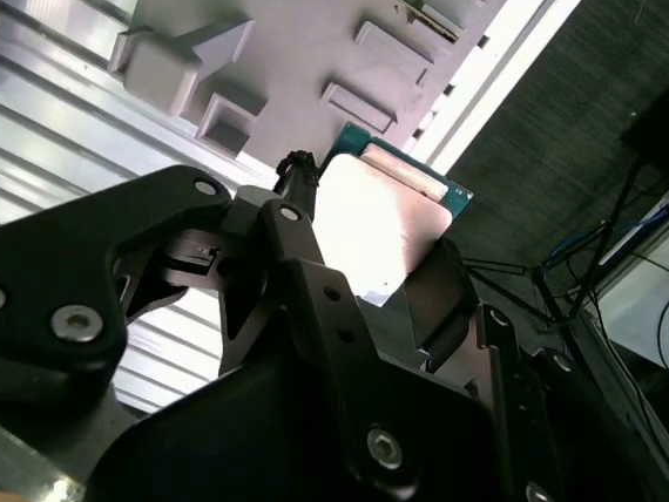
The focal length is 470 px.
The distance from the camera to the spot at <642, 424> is 953 mm.
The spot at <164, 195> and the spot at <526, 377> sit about 84 mm from each other.
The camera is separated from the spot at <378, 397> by 72 mm.
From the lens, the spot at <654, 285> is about 1249 mm away.
